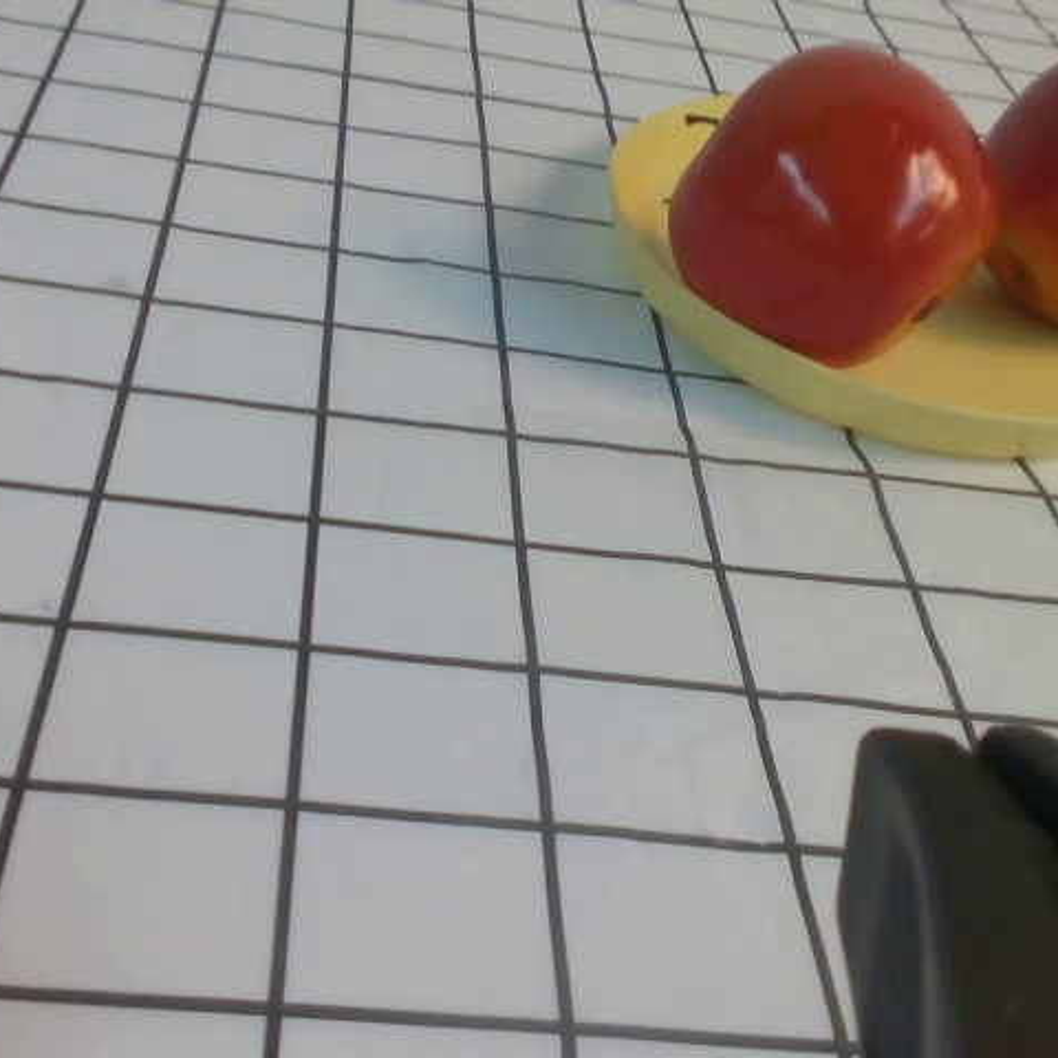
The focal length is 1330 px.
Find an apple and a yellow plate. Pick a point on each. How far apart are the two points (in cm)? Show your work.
Apple: at (836, 208), depth ≈ 32.9 cm
Yellow plate: at (986, 384), depth ≈ 38.8 cm
Difference across the image ≈ 7.0 cm
Depth difference = 38.8 - 32.9 = 5.9 cm
Straight-line distance = √(difference across the image² + depth difference²) = √(7.0² + 5.9²) = 9.2 cm
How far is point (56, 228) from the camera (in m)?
0.37
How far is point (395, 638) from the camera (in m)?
0.28
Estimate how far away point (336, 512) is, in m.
0.30
